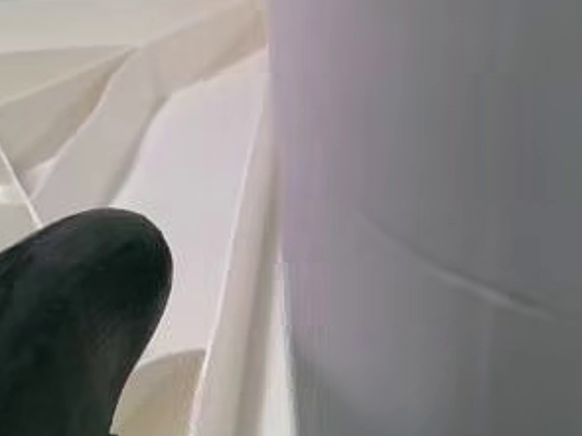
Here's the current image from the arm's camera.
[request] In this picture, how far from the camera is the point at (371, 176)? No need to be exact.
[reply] Roughly 6 cm.
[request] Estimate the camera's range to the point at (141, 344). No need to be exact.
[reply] 9 cm from the camera.
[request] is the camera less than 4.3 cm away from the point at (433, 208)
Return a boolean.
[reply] False
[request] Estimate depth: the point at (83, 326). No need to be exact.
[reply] Roughly 8 cm.
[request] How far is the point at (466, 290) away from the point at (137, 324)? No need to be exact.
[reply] Around 4 cm.
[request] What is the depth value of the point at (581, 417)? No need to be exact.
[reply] Looks like 6 cm.
